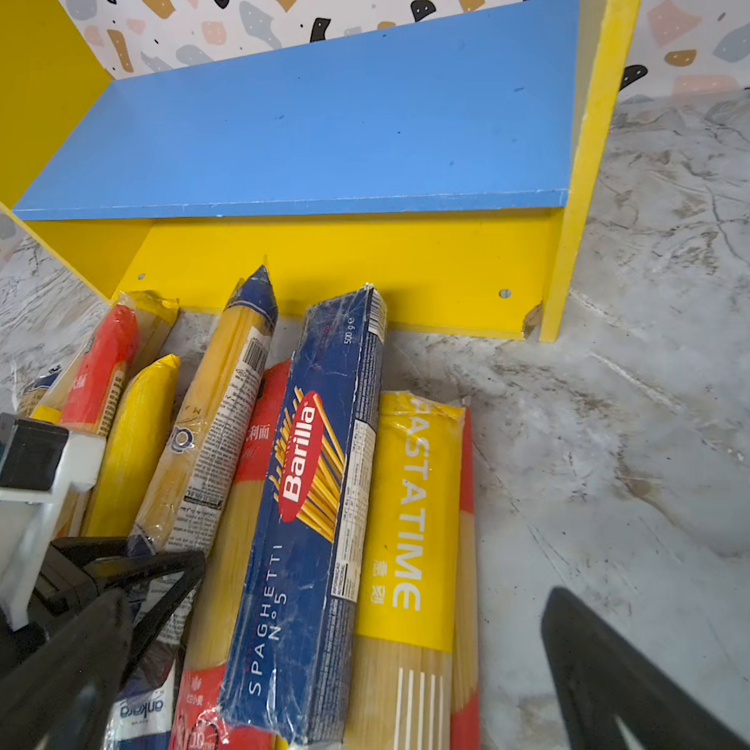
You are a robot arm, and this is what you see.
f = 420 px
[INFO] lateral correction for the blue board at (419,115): right
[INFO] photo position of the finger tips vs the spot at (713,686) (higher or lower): higher
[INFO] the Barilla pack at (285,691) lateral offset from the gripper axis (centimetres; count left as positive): 2.4
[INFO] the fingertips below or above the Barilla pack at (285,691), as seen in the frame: above
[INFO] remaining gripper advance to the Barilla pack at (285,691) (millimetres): 58
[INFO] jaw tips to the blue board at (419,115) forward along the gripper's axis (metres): 0.275
